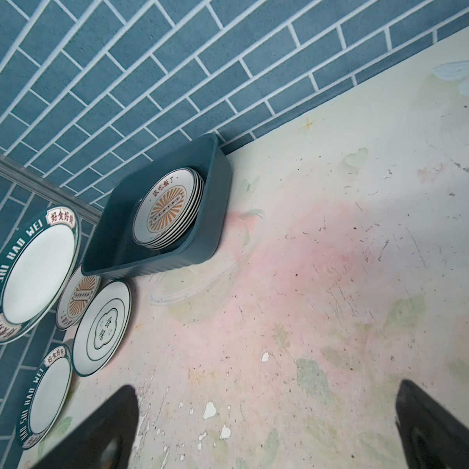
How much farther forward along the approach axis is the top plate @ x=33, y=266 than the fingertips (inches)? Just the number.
10.9
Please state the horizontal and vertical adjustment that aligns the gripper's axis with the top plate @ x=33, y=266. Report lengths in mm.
334 to the left, 113 down
